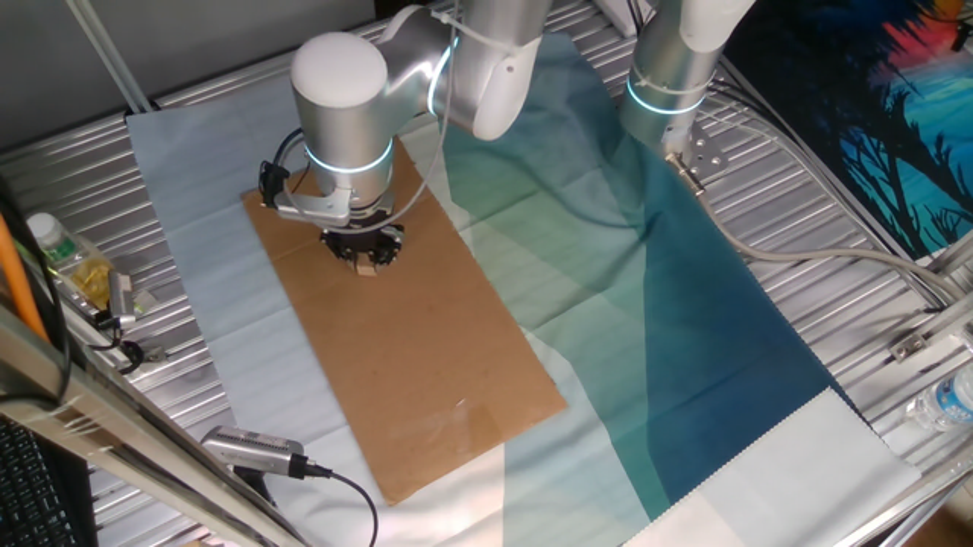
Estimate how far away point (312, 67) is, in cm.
66.7
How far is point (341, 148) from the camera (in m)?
0.76
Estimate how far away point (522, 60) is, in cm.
74.0
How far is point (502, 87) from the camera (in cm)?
74.5
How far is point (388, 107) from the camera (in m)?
0.75
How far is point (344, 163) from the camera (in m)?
0.79
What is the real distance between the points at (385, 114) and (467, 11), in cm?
13.7
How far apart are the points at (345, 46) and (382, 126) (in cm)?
10.9
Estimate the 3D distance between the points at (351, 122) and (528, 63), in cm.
19.9
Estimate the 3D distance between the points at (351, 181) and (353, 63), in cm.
17.7
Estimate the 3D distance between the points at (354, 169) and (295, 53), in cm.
16.0
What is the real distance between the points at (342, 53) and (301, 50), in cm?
4.0
